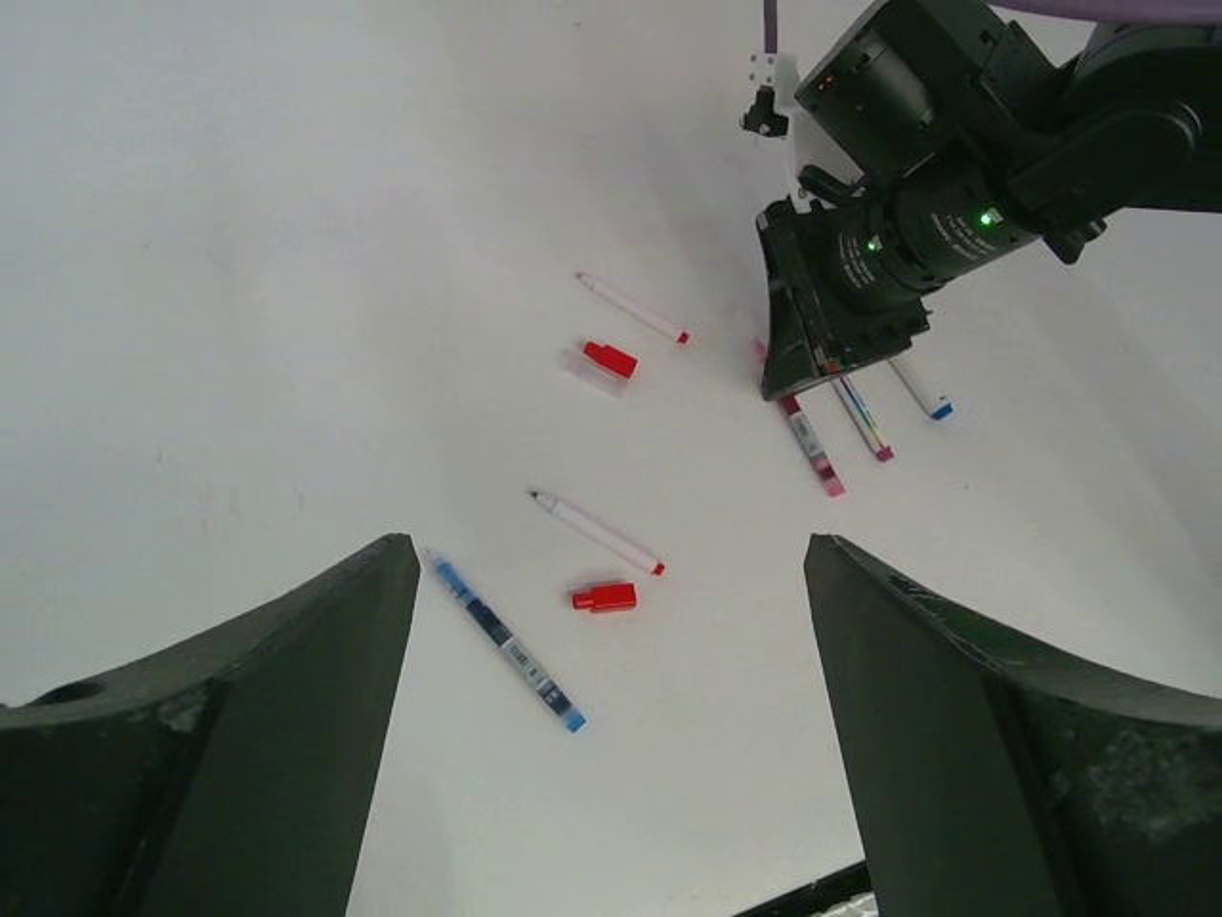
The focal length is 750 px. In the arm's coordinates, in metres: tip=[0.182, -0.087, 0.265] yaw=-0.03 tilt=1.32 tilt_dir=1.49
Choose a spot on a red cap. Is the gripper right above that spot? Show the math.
Red cap: pixel (613, 597)
Where the gripper would land: (515, 709)
Offset right in the image ≈ 0.050 m
Offset up in the image ≈ 0.059 m
Image right, in the arm's axes = (cos(yaw), sin(yaw)) = (cos(-0.03), sin(-0.03)) = (1.000, -0.030)
Image up, in the arm's axes = (-sin(yaw), cos(yaw)) = (0.030, 1.000)
Move = offset right · image right + offset up · image up = 0.050 · (1.000, -0.030) + 0.059 · (0.030, 1.000) = (0.052, 0.057) m
Goal = tip + move = (0.182, -0.087) + (0.052, 0.057) = (0.234, -0.030) m
Length of the move = √(0.052² + 0.057²) = 0.077 m
Lined up (within 0.02 m)? 0.077 ≥ 0.02, so no
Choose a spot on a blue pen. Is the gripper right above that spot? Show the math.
Blue pen: pixel (548, 692)
Where the gripper would land: (515, 709)
Offset right in the image ≈ 0.017 m
Offset up in the image ≈ 0.009 m
Image right, in the arm's axes = (cos(yaw), sin(yaw)) = (cos(-0.03), sin(-0.03)) = (1.000, -0.030)
Image up, in the arm's axes = (-sin(yaw), cos(yaw)) = (0.030, 1.000)
Move = offset right · image right + offset up · image up = 0.017 · (1.000, -0.030) + 0.009 · (0.030, 1.000) = (0.017, 0.008) m
Goal = tip + move = (0.182, -0.087) + (0.017, 0.008) = (0.199, -0.079) m
Length of the move = √(0.017² + 0.008²) = 0.019 m
Lined up (within 0.02 m)? 0.019 < 0.02, so yes
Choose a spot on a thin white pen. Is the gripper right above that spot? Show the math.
Thin white pen: pixel (642, 558)
Where the gripper would land: (515, 709)
Offset right in the image ≈ 0.068 m
Offset up in the image ≈ 0.082 m
Image right, in the arm's axes = (cos(yaw), sin(yaw)) = (cos(-0.03), sin(-0.03)) = (1.000, -0.030)
Image up, in the arm's axes = (-sin(yaw), cos(yaw)) = (0.030, 1.000)
Move = offset right · image right + offset up · image up = 0.068 · (1.000, -0.030) + 0.082 · (0.030, 1.000) = (0.070, 0.080) m
Goal = tip + move = (0.182, -0.087) + (0.070, 0.080) = (0.252, -0.007) m
Length of the move = √(0.070² + 0.080²) = 0.106 m
Lined up (within 0.02 m)? 0.106 ≥ 0.02, so no
